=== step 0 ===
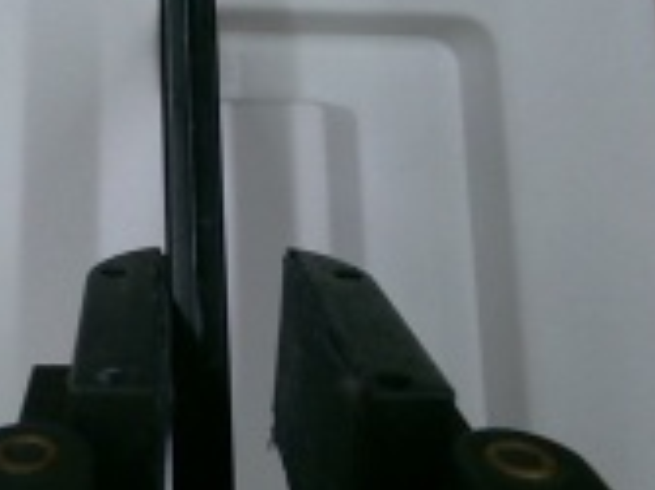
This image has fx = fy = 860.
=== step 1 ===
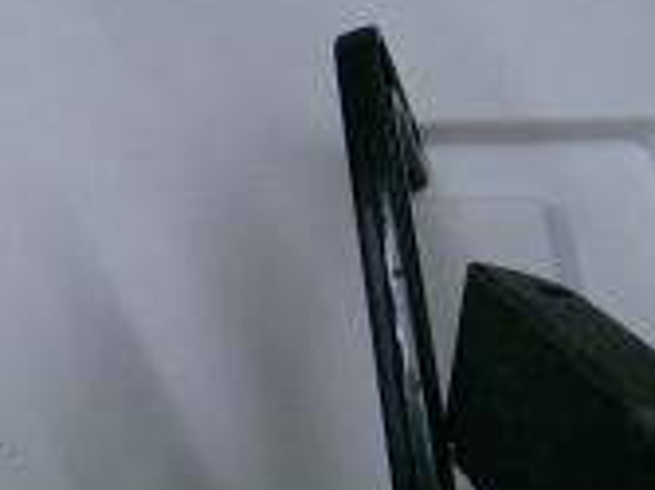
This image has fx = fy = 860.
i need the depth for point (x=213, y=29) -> 0.179 meters
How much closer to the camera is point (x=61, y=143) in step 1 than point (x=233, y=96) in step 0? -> 0.129 meters
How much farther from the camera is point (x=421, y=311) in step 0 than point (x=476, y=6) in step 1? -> 0.105 meters
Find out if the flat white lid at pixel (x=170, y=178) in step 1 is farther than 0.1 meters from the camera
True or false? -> true
